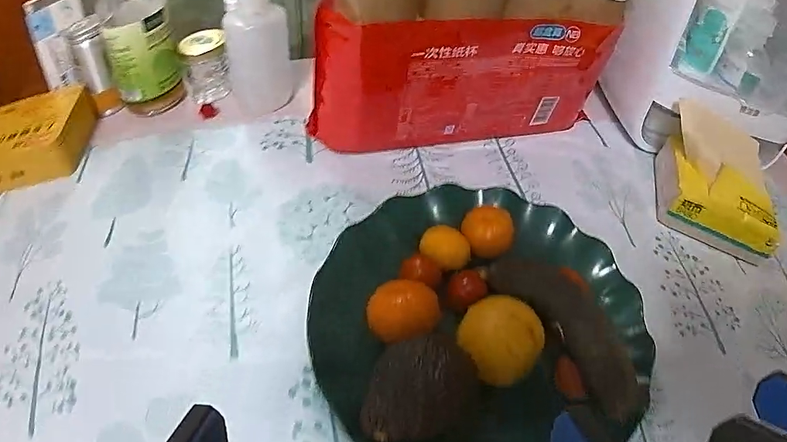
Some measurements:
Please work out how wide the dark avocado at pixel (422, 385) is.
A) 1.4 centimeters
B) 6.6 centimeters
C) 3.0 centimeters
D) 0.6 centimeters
B)
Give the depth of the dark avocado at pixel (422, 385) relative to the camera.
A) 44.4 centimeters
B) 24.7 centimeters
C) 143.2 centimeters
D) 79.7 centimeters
B)
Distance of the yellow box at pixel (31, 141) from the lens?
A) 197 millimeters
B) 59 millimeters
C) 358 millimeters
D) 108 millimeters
C)
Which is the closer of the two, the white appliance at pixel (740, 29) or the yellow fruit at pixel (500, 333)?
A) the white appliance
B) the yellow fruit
B)
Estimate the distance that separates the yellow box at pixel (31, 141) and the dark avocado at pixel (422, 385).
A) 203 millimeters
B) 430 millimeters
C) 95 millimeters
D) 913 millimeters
B)
